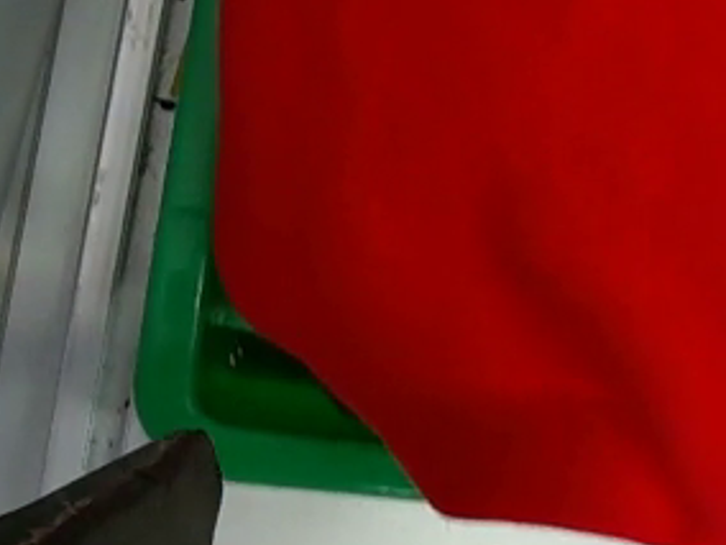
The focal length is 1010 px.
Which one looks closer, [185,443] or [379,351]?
[185,443]

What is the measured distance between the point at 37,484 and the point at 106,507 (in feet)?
0.513

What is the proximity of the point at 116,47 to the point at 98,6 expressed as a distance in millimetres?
10

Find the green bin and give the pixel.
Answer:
(249, 385)

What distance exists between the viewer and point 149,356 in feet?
0.687

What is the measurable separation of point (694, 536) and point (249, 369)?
0.320 feet

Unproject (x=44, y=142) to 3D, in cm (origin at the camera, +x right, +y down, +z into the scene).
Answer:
(-7.7, -3.1, 26.4)

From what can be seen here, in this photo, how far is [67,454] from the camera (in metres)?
0.268

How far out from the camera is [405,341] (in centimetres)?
18.8

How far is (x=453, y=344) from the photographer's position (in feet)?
0.613

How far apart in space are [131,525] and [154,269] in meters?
0.092

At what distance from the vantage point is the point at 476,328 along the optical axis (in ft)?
0.613

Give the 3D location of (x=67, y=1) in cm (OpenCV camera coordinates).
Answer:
(-7.0, -6.5, 26.0)

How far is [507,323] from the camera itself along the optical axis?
0.187 m

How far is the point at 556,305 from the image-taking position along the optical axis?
18.5 centimetres

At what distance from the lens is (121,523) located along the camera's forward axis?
0.122m
